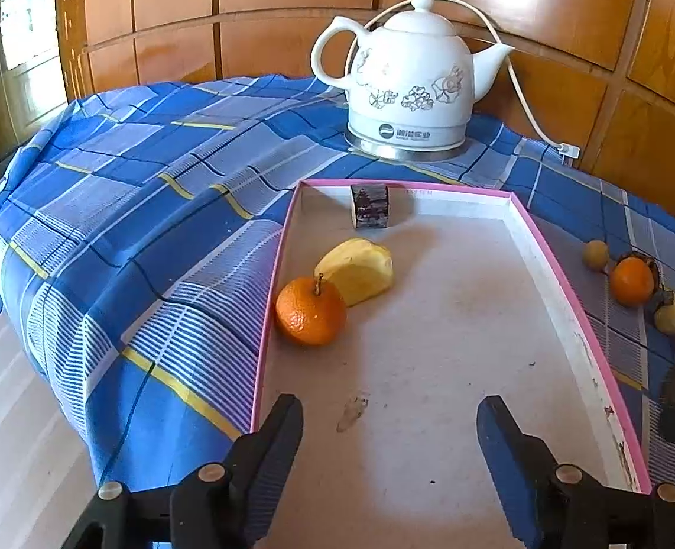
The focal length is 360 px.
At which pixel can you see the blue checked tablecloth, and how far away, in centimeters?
(155, 201), 32.3 centimeters

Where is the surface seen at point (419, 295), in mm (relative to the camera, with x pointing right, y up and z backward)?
(55, -14, -238)

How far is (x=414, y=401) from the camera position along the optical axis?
181 millimetres

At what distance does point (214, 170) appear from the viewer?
370 millimetres

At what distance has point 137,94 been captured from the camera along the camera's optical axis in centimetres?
64.3

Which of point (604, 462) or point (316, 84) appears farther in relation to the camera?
point (316, 84)

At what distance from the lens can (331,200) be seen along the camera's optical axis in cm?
30.1

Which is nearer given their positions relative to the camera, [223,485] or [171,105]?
[223,485]

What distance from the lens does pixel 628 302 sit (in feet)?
0.753

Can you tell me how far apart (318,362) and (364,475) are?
69 millimetres

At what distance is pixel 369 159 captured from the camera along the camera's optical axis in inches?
15.31

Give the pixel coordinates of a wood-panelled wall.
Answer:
(658, 12)

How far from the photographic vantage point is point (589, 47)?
34.2cm

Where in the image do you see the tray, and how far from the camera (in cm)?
(569, 296), 20.3 cm

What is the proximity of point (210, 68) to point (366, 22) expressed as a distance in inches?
16.18

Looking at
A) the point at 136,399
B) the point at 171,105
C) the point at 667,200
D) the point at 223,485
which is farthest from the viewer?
the point at 171,105

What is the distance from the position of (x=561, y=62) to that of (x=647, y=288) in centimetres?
36.9

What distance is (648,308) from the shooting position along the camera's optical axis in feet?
0.785

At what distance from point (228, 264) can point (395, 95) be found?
24.5 centimetres

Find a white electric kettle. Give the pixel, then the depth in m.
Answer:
(415, 83), 0.336 m

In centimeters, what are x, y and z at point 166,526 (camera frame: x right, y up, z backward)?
(-4.2, -5.6, -6.2)
